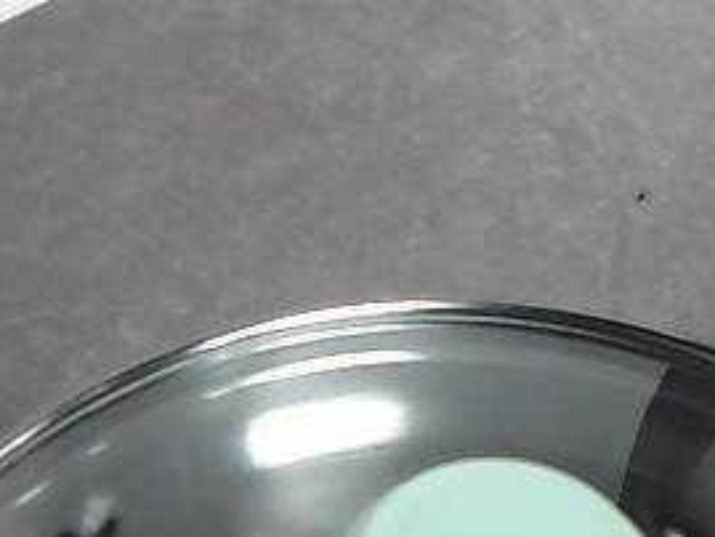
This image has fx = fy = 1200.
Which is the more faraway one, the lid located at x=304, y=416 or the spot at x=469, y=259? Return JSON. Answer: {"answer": "spot at x=469, y=259"}
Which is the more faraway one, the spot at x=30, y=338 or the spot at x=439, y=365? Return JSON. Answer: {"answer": "spot at x=30, y=338"}
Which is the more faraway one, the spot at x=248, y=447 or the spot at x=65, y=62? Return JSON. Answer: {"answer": "spot at x=65, y=62"}
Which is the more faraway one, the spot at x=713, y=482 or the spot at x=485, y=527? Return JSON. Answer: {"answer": "spot at x=713, y=482"}
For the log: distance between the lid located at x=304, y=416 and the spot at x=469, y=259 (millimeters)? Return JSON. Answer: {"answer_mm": 246}
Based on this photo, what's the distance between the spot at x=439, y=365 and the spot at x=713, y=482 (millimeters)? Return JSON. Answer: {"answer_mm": 43}
